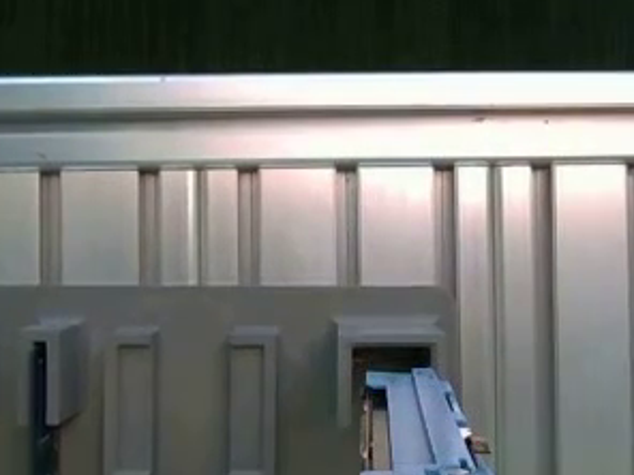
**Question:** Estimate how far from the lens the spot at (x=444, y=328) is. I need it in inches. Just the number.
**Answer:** 13.0

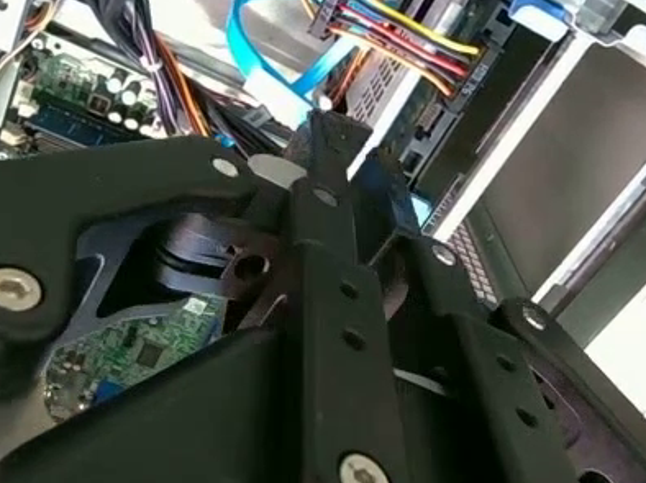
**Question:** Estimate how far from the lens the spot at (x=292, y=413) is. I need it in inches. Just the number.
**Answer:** 2.8

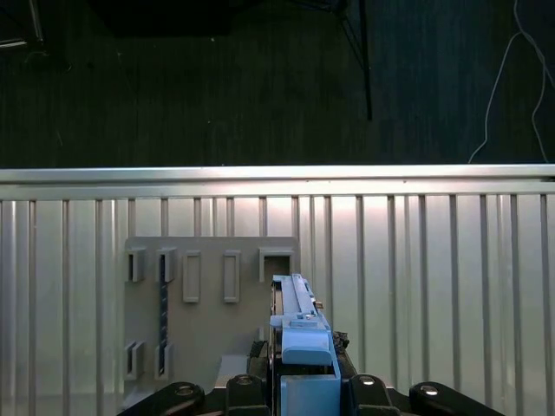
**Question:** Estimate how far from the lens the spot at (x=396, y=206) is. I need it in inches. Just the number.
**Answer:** 16.7

